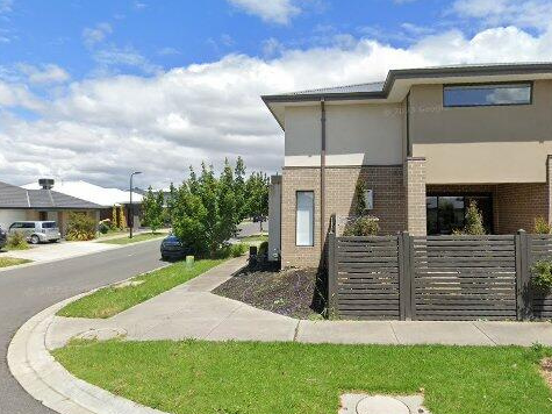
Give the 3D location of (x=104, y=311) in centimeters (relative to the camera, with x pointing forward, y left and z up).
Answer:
(970, 411, -250)

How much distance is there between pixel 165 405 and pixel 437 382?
11.3ft

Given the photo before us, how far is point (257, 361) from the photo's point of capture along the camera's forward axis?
599 centimetres

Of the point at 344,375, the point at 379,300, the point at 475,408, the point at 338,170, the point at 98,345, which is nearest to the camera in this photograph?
the point at 475,408

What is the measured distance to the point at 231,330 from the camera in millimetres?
7731

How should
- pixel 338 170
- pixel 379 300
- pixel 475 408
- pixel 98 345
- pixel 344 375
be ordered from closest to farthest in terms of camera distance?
1. pixel 475 408
2. pixel 344 375
3. pixel 98 345
4. pixel 379 300
5. pixel 338 170

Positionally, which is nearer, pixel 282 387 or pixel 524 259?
pixel 282 387

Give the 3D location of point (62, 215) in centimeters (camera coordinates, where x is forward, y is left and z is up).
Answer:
(3654, 1908, -80)

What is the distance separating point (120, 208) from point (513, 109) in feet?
156

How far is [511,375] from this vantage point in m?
5.28

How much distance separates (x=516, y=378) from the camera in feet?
17.0

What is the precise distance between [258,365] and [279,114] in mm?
10023

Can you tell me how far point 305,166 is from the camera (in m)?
13.0

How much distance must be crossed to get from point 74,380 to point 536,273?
338 inches

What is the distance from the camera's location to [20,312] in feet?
34.5

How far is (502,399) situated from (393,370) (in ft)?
4.60

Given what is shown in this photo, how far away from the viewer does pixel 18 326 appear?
912cm

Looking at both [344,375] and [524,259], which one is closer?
[344,375]

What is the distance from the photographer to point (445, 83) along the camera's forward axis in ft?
35.4

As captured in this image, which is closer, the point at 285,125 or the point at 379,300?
the point at 379,300

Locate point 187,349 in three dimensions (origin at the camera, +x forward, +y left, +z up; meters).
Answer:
(6.63, 1.46, -2.36)

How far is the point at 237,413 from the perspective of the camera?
4.47 meters

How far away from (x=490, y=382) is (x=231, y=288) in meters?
7.79
